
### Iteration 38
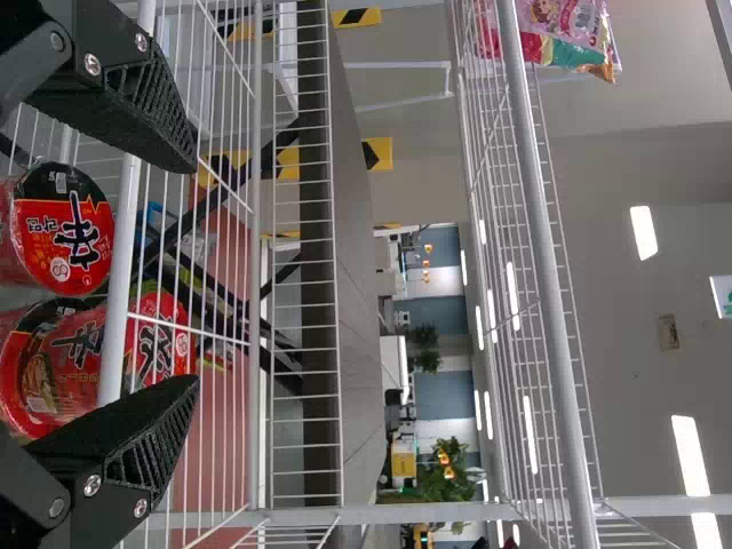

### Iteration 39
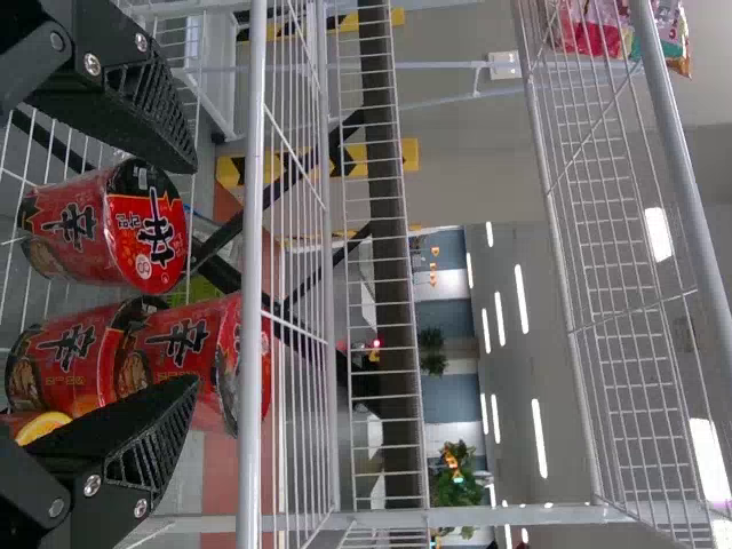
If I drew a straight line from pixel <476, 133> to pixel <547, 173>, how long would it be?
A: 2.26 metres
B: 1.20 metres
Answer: B
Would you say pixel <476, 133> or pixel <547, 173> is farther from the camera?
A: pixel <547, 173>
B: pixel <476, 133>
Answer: B
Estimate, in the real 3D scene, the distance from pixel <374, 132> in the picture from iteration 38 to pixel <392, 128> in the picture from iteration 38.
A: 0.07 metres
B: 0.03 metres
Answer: A
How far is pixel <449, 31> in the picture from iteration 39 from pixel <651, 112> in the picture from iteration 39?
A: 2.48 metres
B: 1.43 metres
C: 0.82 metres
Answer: C
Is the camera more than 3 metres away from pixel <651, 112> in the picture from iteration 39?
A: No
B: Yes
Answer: A
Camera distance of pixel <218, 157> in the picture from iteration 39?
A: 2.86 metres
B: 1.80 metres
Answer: B
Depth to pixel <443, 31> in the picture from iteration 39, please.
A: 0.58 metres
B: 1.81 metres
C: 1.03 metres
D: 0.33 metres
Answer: B
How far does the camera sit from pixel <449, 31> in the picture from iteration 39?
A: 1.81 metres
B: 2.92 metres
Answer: A
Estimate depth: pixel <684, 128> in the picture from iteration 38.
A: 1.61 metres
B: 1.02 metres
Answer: A
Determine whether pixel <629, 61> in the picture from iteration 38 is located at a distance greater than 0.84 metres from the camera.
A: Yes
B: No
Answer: A
